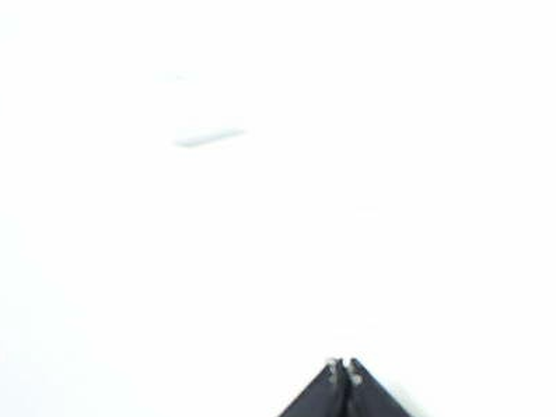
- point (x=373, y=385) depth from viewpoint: 11 cm.
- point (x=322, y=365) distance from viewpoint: 58 cm.
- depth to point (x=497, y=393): 46 cm.
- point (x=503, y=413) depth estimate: 45 cm.
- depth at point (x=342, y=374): 12 cm.
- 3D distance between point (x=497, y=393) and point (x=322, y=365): 18 cm.
